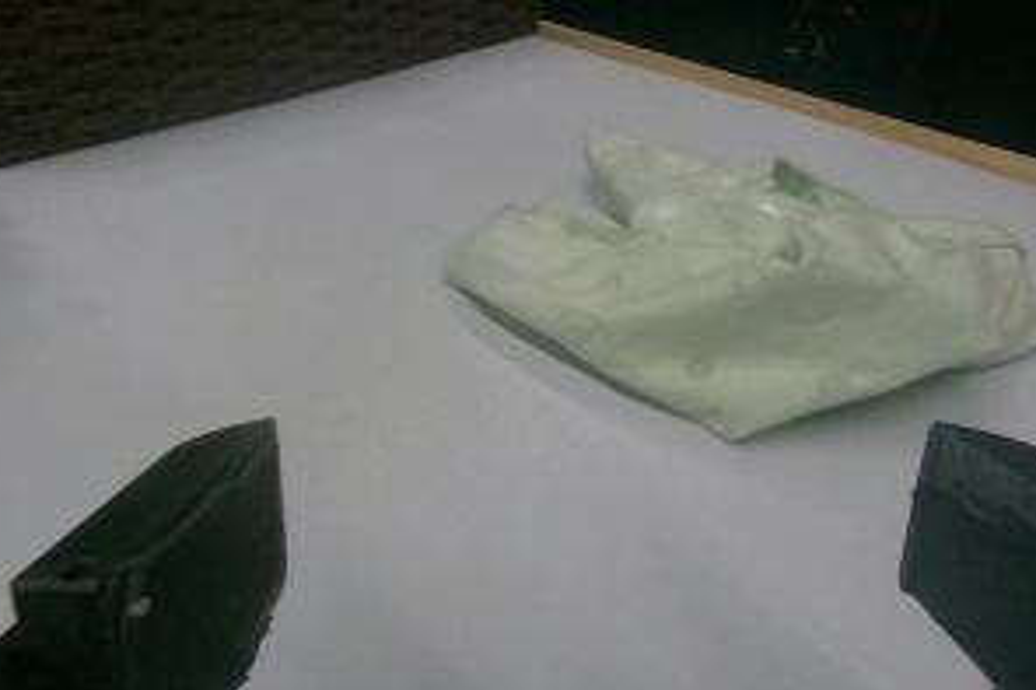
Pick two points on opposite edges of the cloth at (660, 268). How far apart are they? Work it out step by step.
Actual size ≈ 16.8 cm
Endpoints: (494, 216), (968, 366)
Apparent size = sqrt((968 - 494)^2 + (366 - 216)^2) = 497 px
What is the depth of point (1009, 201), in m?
0.361
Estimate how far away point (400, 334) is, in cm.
26.4
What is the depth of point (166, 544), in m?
0.068
